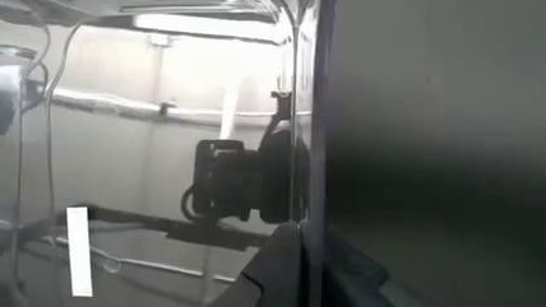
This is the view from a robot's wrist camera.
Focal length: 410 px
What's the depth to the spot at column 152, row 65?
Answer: About 6.2 inches
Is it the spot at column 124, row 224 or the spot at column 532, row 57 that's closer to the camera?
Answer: The spot at column 532, row 57
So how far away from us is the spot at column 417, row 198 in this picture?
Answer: About 6.0 inches
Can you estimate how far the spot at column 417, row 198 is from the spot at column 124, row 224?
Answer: About 4.6 inches
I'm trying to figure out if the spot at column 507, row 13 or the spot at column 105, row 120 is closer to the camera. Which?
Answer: The spot at column 507, row 13
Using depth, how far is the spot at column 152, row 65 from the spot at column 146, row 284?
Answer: About 3.5 inches
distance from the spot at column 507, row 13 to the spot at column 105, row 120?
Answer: About 6.0 inches
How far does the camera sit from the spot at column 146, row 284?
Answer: About 6.5 inches
